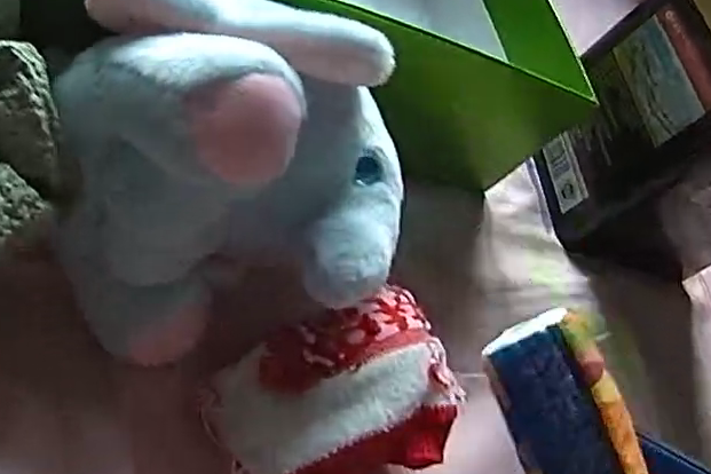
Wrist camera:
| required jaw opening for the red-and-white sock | 46 mm |
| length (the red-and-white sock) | 69 mm |
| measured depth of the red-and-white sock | 180 mm |
